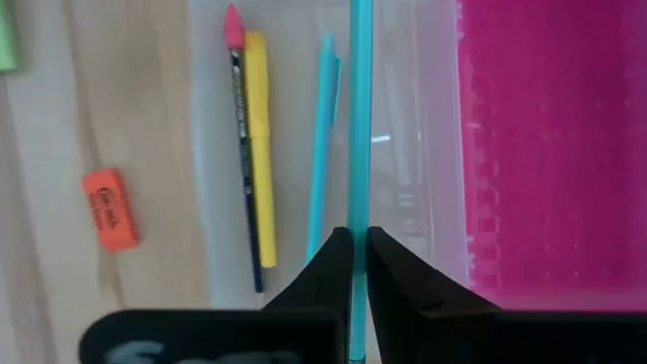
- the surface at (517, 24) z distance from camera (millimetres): 199
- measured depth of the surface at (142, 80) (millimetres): 201
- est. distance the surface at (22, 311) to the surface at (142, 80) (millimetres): 164
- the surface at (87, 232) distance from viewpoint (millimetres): 206
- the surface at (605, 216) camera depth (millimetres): 203
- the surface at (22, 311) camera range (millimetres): 208
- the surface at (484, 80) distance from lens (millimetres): 201
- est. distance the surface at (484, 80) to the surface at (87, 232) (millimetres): 262
